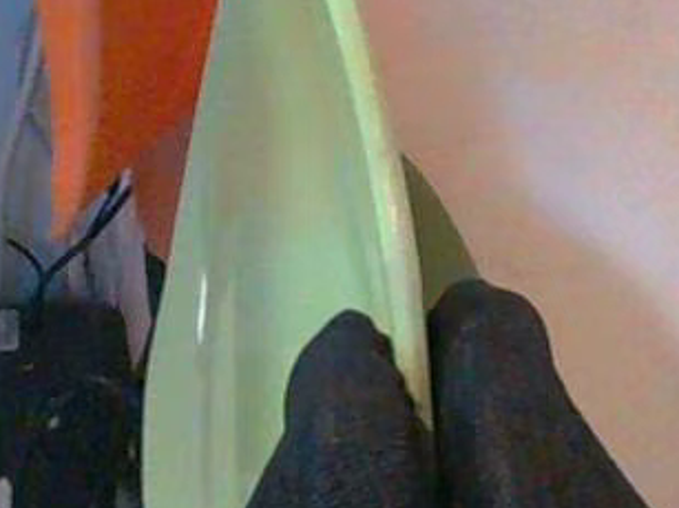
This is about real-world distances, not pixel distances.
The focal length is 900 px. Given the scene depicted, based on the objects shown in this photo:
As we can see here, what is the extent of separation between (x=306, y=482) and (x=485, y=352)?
2.0 cm

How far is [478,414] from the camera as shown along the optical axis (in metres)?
0.072

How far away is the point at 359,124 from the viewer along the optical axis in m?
0.094

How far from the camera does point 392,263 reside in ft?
0.296

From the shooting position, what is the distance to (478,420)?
7.1 centimetres

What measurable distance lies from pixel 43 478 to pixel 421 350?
1.460 feet

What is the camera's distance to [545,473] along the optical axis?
66 millimetres

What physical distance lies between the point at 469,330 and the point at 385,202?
0.70 inches

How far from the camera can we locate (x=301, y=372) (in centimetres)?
8.4

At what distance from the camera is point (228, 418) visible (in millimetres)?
224

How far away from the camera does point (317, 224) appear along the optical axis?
15.8cm

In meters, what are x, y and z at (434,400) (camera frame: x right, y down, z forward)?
(0.009, 0.013, 0.080)

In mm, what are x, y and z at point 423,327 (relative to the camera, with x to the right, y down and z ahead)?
(8, 7, 86)

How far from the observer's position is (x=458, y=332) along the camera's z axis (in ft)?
0.268

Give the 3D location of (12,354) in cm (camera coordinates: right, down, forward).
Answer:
(-21.0, 6.5, 56.4)
